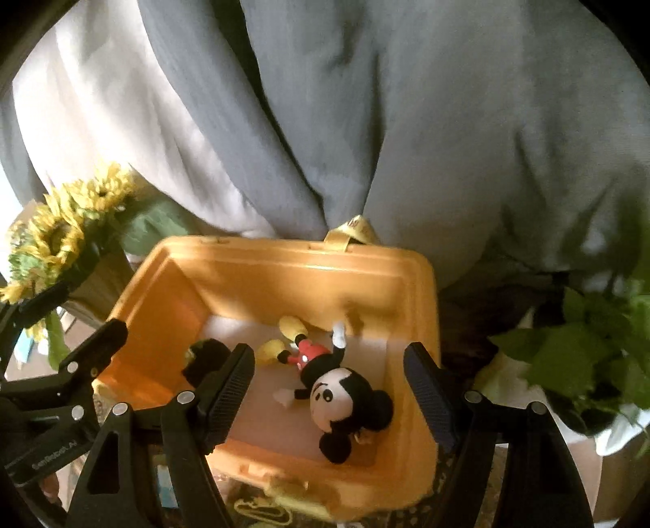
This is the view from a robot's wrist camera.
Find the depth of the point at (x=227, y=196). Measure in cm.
approx. 31.9 centimeters
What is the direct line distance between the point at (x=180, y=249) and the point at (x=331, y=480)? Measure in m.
approx. 0.263 meters
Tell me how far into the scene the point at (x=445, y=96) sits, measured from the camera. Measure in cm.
approx. 9.2 centimeters
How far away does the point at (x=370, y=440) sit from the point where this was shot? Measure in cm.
approx. 19.5 centimeters
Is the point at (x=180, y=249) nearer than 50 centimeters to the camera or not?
yes
